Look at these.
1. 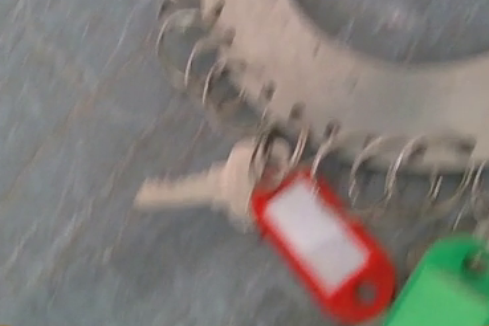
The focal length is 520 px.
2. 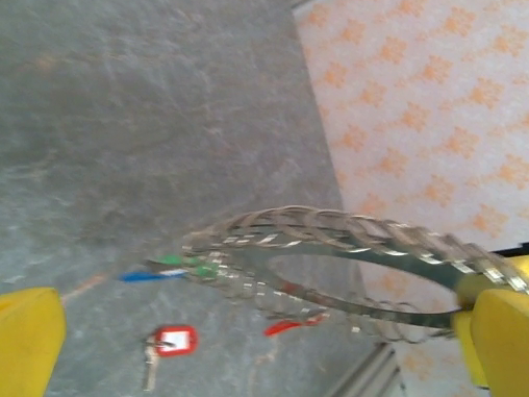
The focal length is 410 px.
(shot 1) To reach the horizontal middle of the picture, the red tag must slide left.
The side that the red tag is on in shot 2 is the left.
